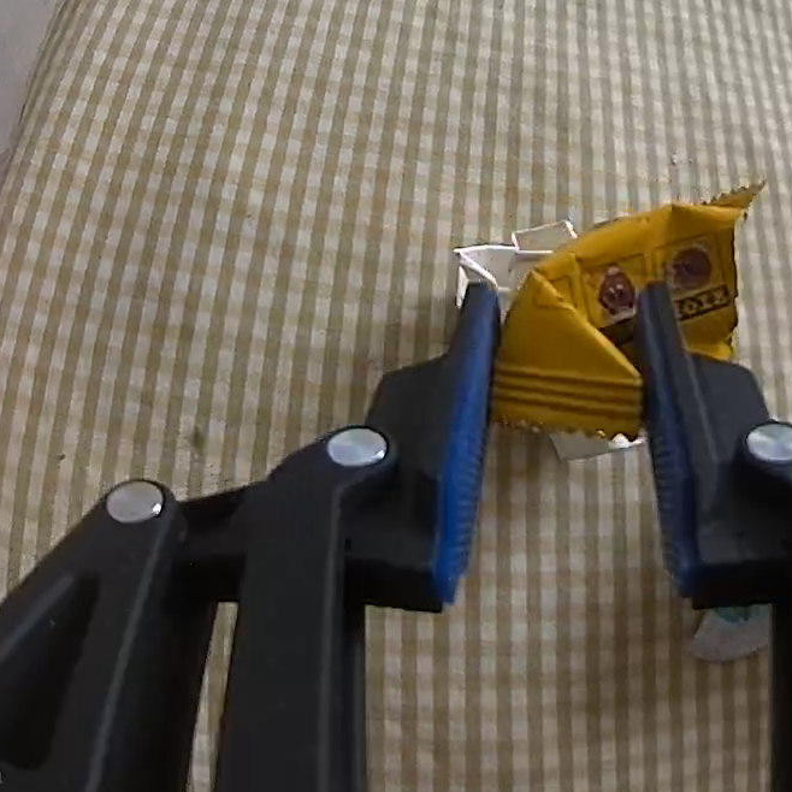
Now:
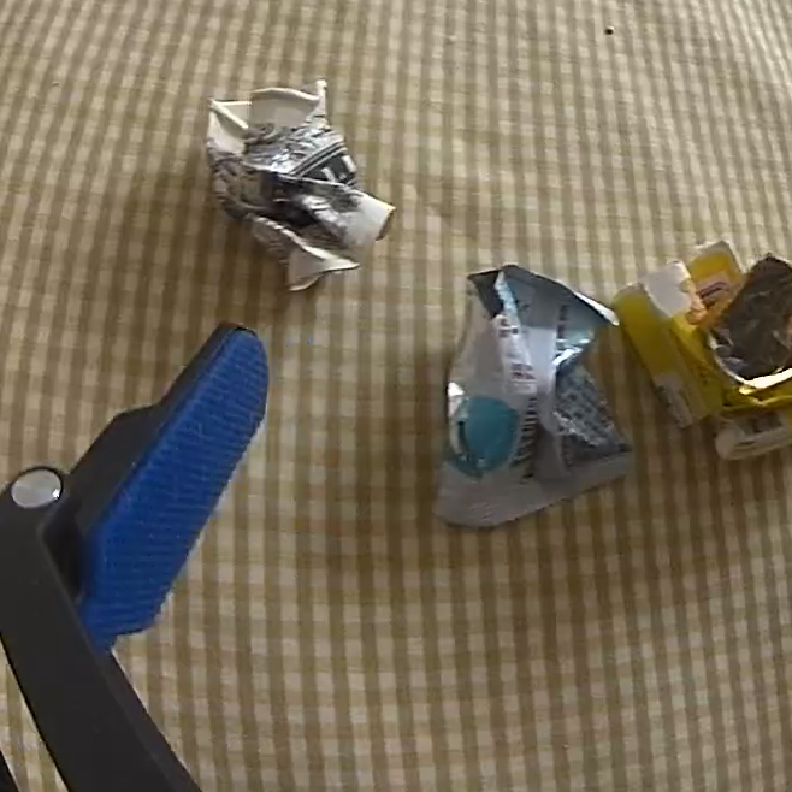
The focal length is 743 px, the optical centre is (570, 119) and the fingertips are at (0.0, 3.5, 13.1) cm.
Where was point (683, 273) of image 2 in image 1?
out of view
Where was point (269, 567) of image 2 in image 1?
[532, 721]
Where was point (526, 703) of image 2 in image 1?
out of view
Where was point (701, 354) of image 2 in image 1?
out of view
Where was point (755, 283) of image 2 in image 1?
out of view
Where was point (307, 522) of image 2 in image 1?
[568, 675]
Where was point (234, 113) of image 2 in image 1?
[479, 264]
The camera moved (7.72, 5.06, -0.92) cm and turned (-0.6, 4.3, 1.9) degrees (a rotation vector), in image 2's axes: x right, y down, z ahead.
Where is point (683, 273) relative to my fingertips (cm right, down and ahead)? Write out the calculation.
In image 1: out of view, so can't triangulate
Depth by eye ≈ 26.3 cm
Right of the camera ≈ 4.1 cm
Down from the camera ≈ 5.6 cm
Offset = (right, down, depth) − fingertips = (4.1, 5.6, 26.3) − (0.0, 3.5, 13.1) = (4.1, 2.1, 13.2) cm
Between the fingers? no
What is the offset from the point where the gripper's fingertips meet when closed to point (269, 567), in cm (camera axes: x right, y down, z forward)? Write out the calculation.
In image 1: (532, 721)
Lens distortion: too large to triangulate
Depth by eye ≈ 19.3 cm
Right of the camera ≈ -9.7 cm
Down from the camera ≈ 14.5 cm
Offset = (right, down, depth) − fingertips = (-9.7, 14.5, 19.3) − (0.0, 3.5, 13.1) = (-9.7, 11.0, 6.2) cm
Between the fingers? no
